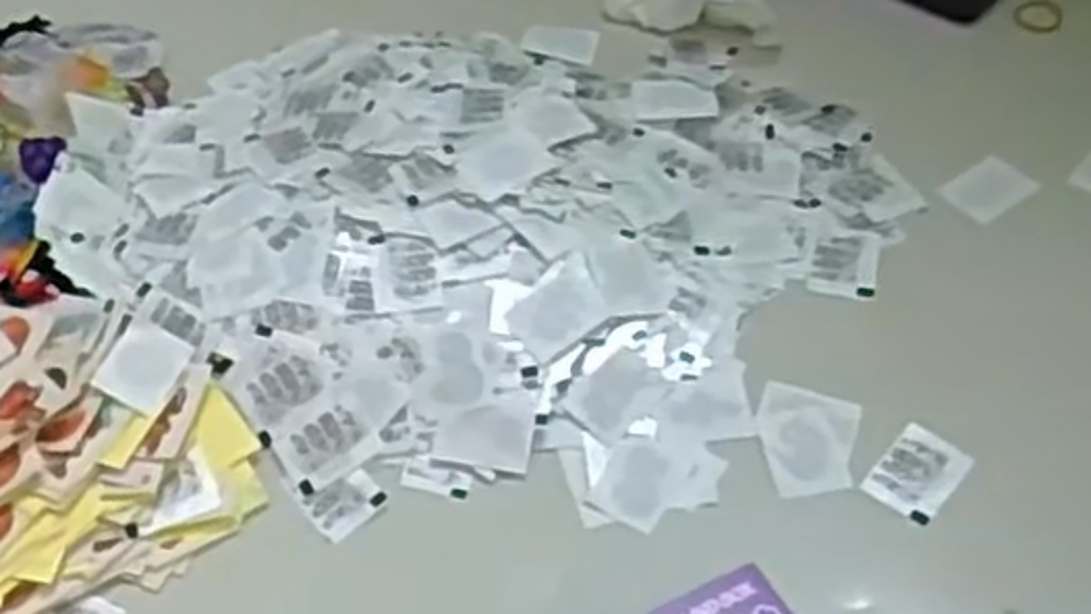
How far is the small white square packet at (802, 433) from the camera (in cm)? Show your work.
Edge pixels: (793, 385), (793, 498)
Real size: about 3.7 cm
Size in pixels = 498 - 385 = 113 px
Focal length: about 1350 px
Distance = focal length * real size / size in pixels = 1350 * 3.7 / 113 = 44.2 cm
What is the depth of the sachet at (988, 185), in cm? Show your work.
Edge pixels: (938, 191), (1039, 186)
Real size: about 3.8 cm
Size in pixels = sqrt((1039 - 938)^2 + (191 - 186)^2) = 101 px
Distance = focal length * real size / size in pixels = 1350 * 3.8 / 101 = 50.8 cm
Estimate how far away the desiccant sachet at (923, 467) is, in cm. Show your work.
Edge pixels: (942, 438), (890, 509)
Real size: about 2.8 cm
Size in pixels = sqrt((942 - 890)^2 + (509 - 438)^2) = 88 px
Distance = focal length * real size / size in pixels = 1350 * 2.8 / 88 = 43.0 cm
